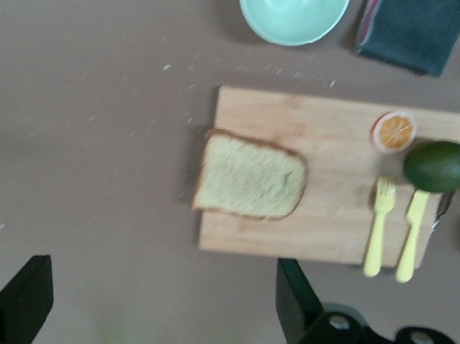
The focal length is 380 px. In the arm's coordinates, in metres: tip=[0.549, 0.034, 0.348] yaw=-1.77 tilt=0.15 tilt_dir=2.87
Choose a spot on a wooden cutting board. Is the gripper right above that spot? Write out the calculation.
Wooden cutting board: pixel (327, 227)
Where the gripper would land: (184, 102)
Error right in the picture ~ 0.200 m
Error up in the picture ~ -0.182 m
Picture right, in the arm's axes = (cos(yaw), sin(yaw)) = (cos(-1.77), sin(-1.77)) = (-0.198, -0.980)
Picture up, in the arm's axes = (-sin(yaw), cos(yaw)) = (0.980, -0.198)
Move = error right * picture right + error up * picture up = 0.200 * (-0.198, -0.980) + (-0.182) * (0.980, -0.198) = (-0.218, -0.160) m
Target = tip + move = (0.549, 0.034) + (-0.218, -0.160) = (0.331, -0.126) m
Distance to move = sqrt((-0.218)**2 + (-0.160)**2) = 0.270 m
Lined up (within 0.02 m)? 0.270 >= 0.02, so no
